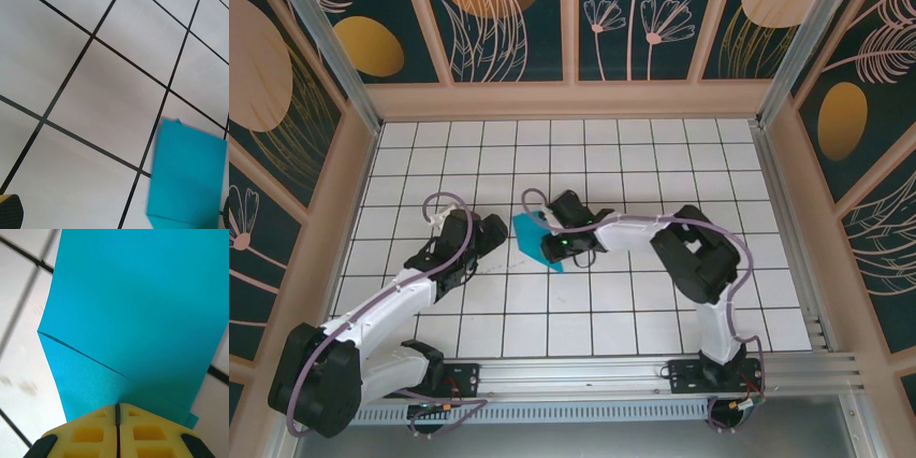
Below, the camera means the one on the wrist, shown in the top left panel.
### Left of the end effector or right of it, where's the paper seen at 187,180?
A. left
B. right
B

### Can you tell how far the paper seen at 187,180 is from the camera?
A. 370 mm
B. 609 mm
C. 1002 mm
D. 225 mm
D

